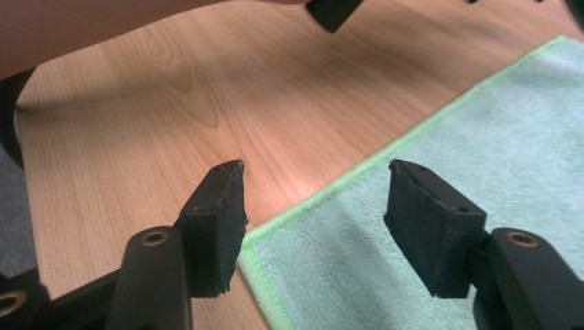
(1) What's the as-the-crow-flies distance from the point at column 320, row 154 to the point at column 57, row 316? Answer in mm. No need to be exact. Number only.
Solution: 122
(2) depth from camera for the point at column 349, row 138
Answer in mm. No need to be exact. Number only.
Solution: 162
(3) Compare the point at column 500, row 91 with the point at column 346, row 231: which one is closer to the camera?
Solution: point at column 346, row 231
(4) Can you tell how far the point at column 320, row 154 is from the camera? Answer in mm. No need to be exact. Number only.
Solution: 157
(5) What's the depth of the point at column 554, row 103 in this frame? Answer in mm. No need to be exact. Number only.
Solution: 168
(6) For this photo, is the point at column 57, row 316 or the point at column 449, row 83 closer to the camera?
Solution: point at column 57, row 316
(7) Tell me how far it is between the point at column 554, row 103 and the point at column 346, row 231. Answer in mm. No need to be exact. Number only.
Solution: 144
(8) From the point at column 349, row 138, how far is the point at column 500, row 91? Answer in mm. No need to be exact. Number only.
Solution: 98
